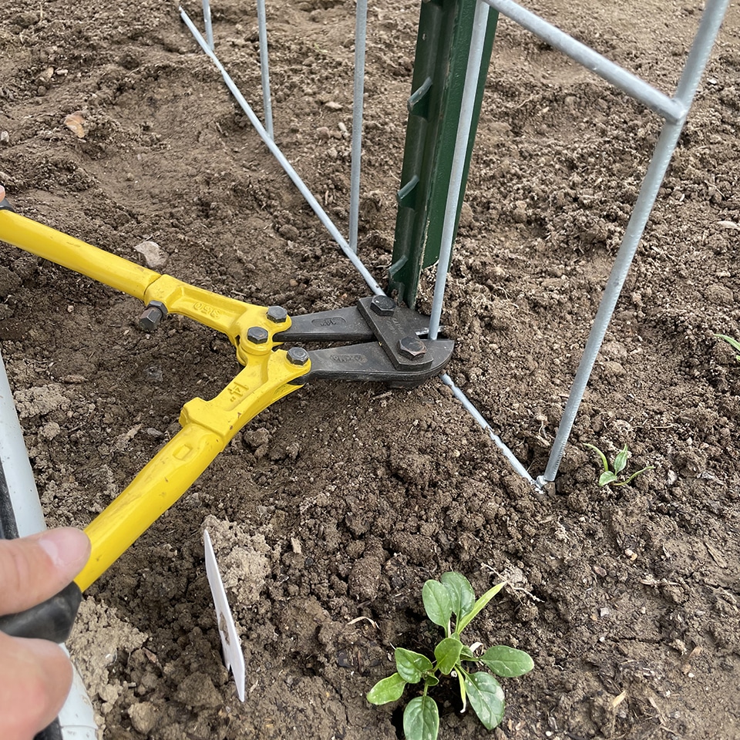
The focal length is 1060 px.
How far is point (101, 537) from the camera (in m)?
0.597
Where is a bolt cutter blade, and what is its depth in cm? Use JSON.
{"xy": [376, 364], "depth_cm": 74.9}
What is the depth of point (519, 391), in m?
0.786
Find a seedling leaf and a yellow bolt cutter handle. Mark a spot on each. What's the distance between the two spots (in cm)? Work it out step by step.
Seedling leaf: at (486, 698), depth ≈ 62.8 cm
Yellow bolt cutter handle: at (186, 457), depth ≈ 64.6 cm
Difference across the image ≈ 23.0 cm
Depth difference = 64.6 - 62.8 = 1.8 cm
Distance = √(difference across the image² + depth difference²) = √(23.0² + 1.8²) = 23.1 cm
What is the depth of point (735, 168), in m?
0.967
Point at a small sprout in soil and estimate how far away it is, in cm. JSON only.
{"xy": [616, 467], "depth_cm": 71.8}
